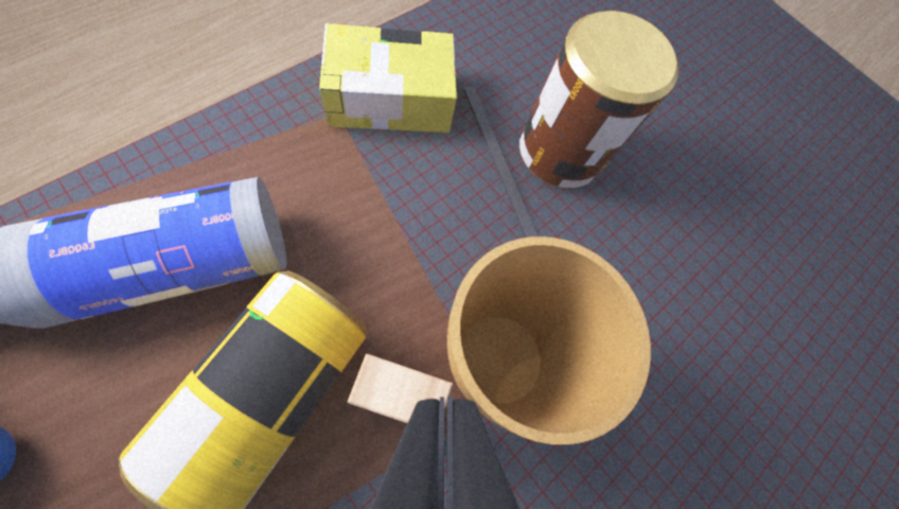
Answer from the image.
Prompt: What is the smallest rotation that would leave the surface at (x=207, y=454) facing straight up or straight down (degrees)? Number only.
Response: 17

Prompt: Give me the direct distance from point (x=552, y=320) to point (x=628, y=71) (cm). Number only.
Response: 16.0

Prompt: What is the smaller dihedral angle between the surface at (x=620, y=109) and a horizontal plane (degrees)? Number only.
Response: 90

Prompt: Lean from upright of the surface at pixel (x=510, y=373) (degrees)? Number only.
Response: 90

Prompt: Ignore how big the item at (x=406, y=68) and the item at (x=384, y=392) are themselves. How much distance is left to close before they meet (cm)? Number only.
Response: 19.7

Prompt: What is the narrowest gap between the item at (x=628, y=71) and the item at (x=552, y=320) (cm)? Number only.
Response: 10.1

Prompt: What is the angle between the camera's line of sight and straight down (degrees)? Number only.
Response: 22

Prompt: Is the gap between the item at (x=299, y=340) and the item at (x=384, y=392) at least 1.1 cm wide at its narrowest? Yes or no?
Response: Yes

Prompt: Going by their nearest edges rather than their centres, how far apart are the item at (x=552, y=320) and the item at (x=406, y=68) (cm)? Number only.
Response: 14.7

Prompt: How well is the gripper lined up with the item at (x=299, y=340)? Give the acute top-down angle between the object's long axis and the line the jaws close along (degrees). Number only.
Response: 58

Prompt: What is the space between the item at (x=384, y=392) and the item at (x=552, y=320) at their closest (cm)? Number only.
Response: 0.6

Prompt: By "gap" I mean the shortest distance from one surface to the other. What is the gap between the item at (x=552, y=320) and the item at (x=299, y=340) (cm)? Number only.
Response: 5.0

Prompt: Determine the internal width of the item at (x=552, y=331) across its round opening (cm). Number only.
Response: 8.7

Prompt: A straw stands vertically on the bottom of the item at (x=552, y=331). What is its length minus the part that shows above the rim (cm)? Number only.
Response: 10.2

